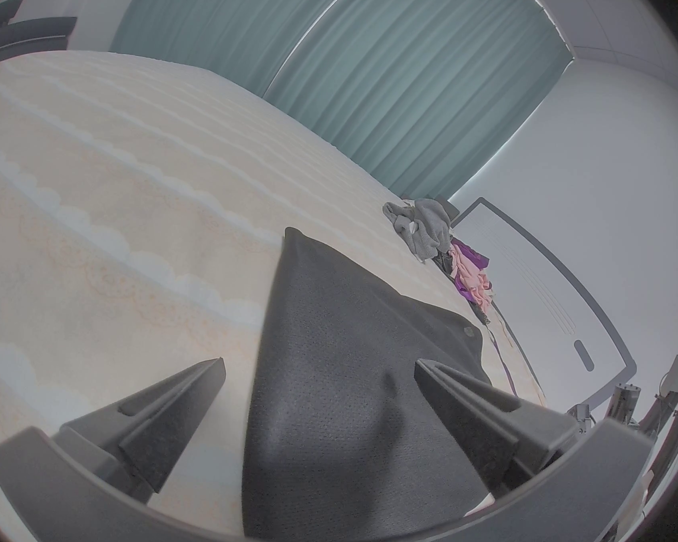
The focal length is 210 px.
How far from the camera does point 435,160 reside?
1.49 metres

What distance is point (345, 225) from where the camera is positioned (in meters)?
0.29

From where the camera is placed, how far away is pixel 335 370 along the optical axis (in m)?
0.10

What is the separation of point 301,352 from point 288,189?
8.39 inches

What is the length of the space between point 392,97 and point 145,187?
5.443ft

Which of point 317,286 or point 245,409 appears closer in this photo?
point 245,409

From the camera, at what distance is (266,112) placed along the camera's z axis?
0.60m

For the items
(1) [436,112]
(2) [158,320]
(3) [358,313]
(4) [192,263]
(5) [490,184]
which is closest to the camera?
(2) [158,320]

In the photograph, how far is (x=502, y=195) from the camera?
124.3cm

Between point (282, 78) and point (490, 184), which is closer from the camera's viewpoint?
point (282, 78)

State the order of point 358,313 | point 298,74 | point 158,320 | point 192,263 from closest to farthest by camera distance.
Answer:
point 158,320, point 192,263, point 358,313, point 298,74

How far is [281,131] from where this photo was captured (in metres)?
0.48

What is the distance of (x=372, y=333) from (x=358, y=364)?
2.7 centimetres

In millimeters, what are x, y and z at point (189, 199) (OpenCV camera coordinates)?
(-110, -53, 126)

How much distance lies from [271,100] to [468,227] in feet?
5.47

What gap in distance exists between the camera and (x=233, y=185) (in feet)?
0.57

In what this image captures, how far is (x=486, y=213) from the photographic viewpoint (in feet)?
4.26

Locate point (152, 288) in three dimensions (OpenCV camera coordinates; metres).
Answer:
(-0.089, 0.009, 0.076)

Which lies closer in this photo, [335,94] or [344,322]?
[344,322]

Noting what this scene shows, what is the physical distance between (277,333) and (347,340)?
38 millimetres

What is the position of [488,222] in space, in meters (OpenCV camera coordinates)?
(1.043, -0.329, 1.259)

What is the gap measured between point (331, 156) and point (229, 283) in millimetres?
727

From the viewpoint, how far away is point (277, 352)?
0.301 feet
